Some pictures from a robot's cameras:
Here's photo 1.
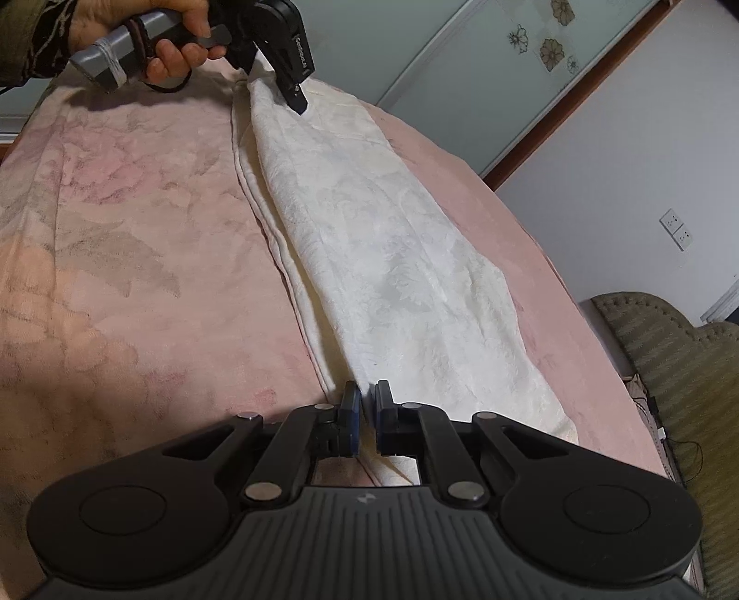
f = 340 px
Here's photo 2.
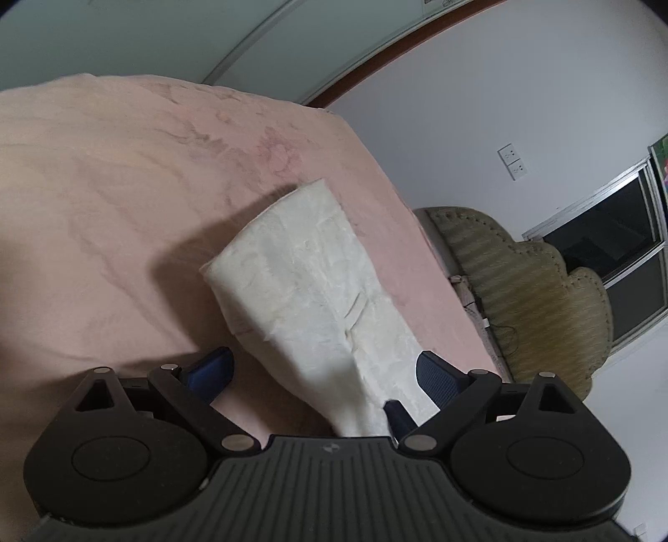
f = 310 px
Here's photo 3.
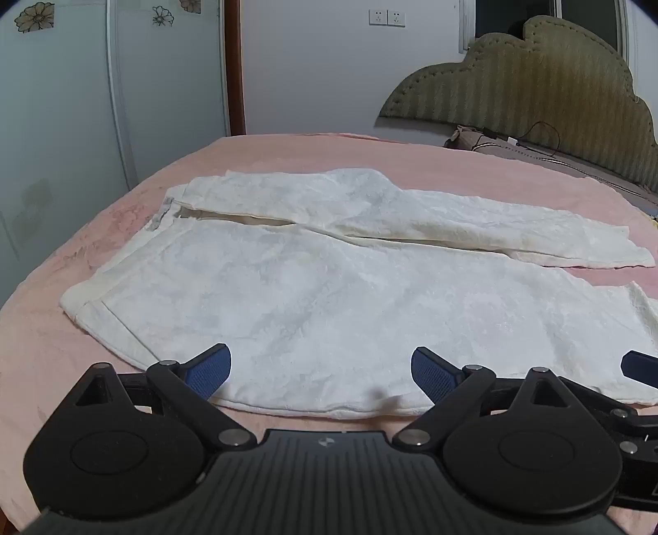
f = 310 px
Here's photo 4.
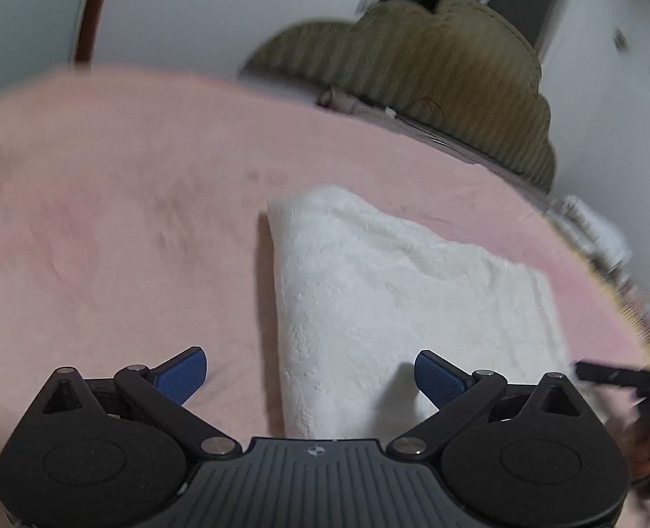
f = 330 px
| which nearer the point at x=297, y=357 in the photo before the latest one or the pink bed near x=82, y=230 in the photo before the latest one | The point at x=297, y=357 in the photo before the latest one |
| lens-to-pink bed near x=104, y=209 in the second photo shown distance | 12.1 centimetres |
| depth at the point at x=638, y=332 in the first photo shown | 121.0 centimetres |
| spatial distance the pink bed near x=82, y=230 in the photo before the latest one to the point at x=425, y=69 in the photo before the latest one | 159.1 centimetres |
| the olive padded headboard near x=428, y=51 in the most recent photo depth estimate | 132.4 centimetres |
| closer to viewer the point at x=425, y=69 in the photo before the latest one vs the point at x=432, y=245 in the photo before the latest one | The point at x=432, y=245 in the photo before the latest one |
